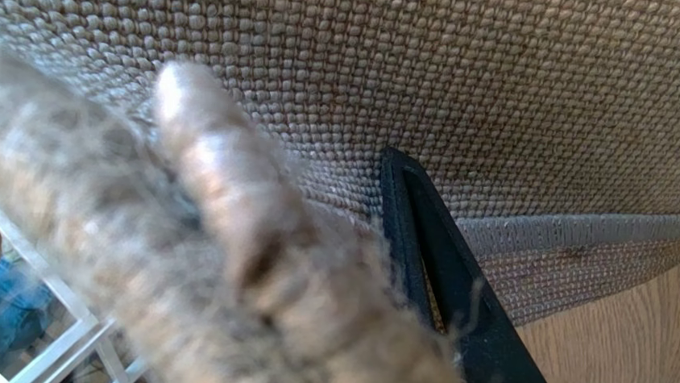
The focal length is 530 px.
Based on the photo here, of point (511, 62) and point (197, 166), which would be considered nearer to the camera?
point (197, 166)

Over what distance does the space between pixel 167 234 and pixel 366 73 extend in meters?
0.059

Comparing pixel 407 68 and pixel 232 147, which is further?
pixel 407 68

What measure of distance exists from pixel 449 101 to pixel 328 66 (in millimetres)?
30

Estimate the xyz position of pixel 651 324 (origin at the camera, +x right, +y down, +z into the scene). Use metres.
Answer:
(0.256, 0.110, 0.443)

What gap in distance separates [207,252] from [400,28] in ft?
0.210

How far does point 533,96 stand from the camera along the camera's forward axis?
12.6cm

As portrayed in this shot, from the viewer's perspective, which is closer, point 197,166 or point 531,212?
point 197,166

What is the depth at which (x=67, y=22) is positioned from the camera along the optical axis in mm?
92

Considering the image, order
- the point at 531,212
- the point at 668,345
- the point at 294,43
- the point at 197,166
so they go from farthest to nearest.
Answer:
the point at 668,345
the point at 531,212
the point at 294,43
the point at 197,166

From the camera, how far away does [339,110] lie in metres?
0.117

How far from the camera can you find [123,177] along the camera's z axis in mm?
77

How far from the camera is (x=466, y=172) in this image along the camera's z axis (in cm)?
13.0

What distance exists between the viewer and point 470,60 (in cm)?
11.8

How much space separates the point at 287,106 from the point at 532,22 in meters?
0.056

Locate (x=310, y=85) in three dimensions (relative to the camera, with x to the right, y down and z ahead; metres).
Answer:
(-0.007, -0.023, 0.113)

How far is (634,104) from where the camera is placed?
13.3cm

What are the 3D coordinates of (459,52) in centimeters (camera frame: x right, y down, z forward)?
(2.6, -3.0, 11.7)

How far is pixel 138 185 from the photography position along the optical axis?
0.078 m

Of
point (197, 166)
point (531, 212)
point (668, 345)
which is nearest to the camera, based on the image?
point (197, 166)

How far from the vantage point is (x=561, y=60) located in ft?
0.401

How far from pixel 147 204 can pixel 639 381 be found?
543 mm

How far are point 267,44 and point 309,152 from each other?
25 millimetres
